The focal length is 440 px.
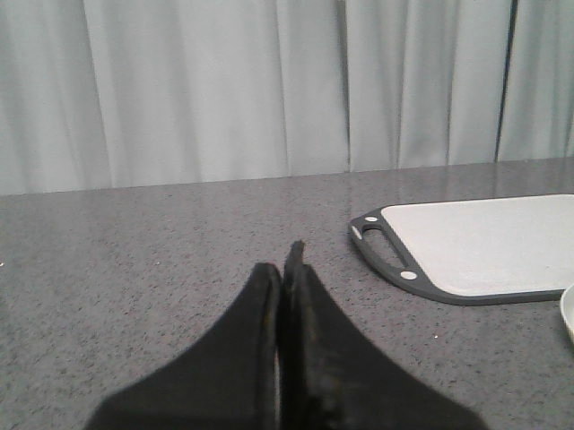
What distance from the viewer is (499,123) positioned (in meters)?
0.828

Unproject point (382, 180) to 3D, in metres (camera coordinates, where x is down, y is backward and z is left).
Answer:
(-0.025, -0.767, -0.165)

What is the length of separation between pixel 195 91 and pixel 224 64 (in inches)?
2.65

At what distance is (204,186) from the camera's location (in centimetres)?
78.4

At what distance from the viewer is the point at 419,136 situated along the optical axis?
82.0 cm

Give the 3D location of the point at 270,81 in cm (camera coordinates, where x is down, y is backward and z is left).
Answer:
(-19.6, -75.5, 3.0)

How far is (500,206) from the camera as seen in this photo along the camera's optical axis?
1.978ft

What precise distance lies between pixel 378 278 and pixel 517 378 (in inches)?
6.34

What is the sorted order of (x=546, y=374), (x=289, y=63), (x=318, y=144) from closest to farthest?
(x=546, y=374)
(x=289, y=63)
(x=318, y=144)

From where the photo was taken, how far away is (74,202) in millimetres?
734

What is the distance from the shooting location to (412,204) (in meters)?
0.629

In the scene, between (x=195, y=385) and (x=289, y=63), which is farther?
(x=289, y=63)

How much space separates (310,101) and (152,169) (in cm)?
30.7

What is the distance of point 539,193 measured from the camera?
66.3 centimetres

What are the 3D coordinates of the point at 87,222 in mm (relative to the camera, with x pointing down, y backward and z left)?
(40, -642, 291)

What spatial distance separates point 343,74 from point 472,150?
0.288 meters

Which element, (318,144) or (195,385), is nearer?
(195,385)

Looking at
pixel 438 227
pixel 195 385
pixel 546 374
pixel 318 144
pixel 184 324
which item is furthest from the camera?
pixel 318 144

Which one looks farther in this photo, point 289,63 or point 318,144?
point 318,144

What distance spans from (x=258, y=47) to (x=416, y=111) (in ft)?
1.001

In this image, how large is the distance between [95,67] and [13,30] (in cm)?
12.9

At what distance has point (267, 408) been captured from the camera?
0.066 meters

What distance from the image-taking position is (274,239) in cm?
55.4
